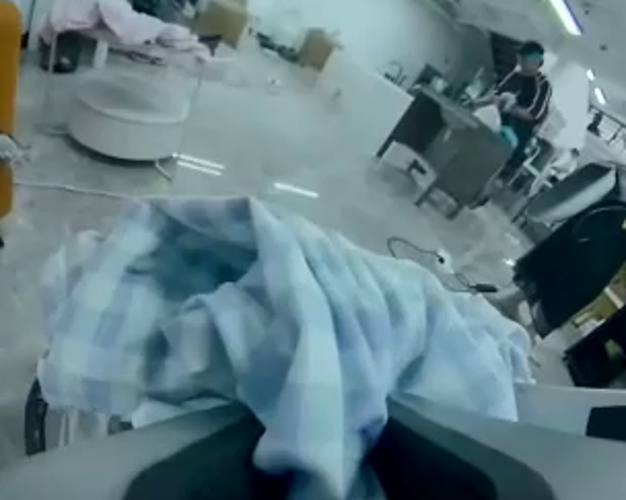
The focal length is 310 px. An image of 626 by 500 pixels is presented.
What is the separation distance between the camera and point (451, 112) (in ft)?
6.432

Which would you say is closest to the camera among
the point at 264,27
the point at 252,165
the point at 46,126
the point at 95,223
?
the point at 95,223

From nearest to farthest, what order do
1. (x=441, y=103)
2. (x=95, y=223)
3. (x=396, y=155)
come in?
(x=95, y=223), (x=441, y=103), (x=396, y=155)

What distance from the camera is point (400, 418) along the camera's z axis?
0.083m

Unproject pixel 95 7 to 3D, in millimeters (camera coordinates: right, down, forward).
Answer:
(-505, -555, 521)

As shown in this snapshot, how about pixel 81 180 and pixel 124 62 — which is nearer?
pixel 81 180

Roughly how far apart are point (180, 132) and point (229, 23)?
282.6 cm

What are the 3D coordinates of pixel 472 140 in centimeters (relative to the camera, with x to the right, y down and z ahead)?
(108.0, -74.0, 189.9)

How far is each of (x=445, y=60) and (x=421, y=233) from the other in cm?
481.7

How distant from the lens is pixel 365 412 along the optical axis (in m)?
0.085

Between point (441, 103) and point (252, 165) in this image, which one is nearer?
point (252, 165)

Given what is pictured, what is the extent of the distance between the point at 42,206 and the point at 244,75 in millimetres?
2306

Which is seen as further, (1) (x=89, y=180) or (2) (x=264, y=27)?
(2) (x=264, y=27)

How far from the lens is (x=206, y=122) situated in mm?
1473

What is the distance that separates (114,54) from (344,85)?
2425mm

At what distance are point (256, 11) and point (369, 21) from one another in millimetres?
1865

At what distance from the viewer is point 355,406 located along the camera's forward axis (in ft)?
0.282

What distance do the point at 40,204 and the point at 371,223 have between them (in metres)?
1.317

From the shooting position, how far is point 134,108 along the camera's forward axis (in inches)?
33.26

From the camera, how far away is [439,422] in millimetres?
78

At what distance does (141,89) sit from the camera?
0.951m

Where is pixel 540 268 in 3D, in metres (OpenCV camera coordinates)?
(1.089, 0.094, 1.292)

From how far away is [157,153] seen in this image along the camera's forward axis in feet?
3.076
